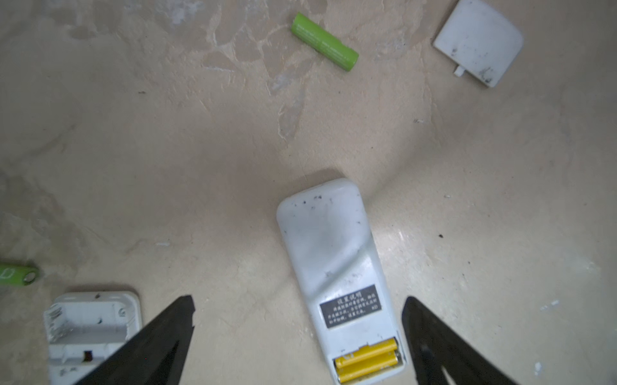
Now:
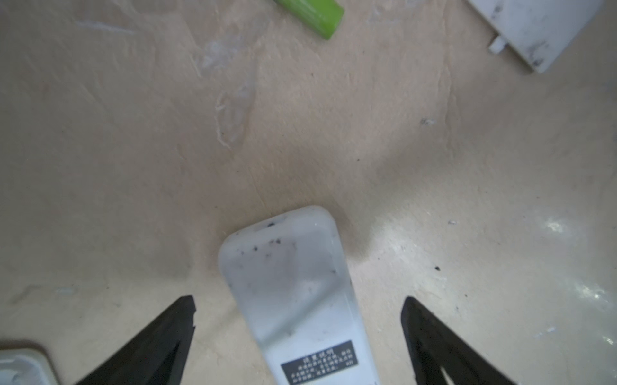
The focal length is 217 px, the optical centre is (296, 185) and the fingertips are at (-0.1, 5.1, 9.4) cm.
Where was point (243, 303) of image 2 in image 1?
[293, 247]
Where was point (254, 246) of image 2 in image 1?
[303, 200]
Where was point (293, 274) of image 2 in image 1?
[330, 223]
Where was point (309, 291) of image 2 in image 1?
[341, 238]
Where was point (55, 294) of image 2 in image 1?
[155, 246]
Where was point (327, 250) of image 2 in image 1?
[354, 205]
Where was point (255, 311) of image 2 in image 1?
[302, 254]
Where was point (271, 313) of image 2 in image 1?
[313, 256]
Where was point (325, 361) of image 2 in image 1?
[355, 303]
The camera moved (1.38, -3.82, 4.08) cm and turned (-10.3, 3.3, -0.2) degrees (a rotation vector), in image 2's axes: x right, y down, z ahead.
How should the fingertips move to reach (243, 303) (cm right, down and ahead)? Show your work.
Same point in image 1: (293, 247)
Lens distortion: small
Corrected for the turn = (293, 247) rotated by (10.3, -3.3, 0.2) degrees = (281, 207)
Parallax in y = 207 - 303 = -96 px
Pixels from centre = 207 - 185 = 22 px
Depth = (focal length * move down - pixels from centre * move ahead) / parallax = (217 * (-3.82) - 22 * 4.08) / (-96) = (-828.94 - 89.76) / (-96) = -918.7 / (-96) = 9.6 cm
Right of the camera: about -2.4 cm
Down from the camera: about 4.9 cm
Offset = (right, down, depth) - fingertips = (-2.4, 4.9, 9.6) - (-0.1, 5.1, 9.4) = (-2.3, -0.2, 0.2) cm
Between the fingers? maybe
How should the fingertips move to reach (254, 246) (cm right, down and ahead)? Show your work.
Same point in image 1: (303, 200)
Lens distortion: small
Corrected for the turn = (303, 200) rotated by (10.3, -3.3, 0.2) degrees = (290, 161)
Parallax in y = 161 - 246 = -85 px
Pixels from centre = 161 - 185 = -24 px
Depth = (focal length * move down - pixels from centre * move ahead) / parallax = (217 * (-3.82) - (-24) * 4.08) / (-85) = (-828.94 - (-97.92)) / (-85) = -731.02 / (-85) = 8.6 cm
Right of the camera = (x - centre x) * depth / focal length = (254 - 296) * 8.6 / 217 = -1.7 cm
Down from the camera = (y - centre y) * depth / focal length = (246 - 185) * 8.6 / 217 = 2.4 cm
Offset = (right, down, depth) - fingertips = (-1.7, 2.4, 8.6) - (-0.1, 5.1, 9.4) = (-1.6, -2.7, -0.8) cm
Between the fingers? no
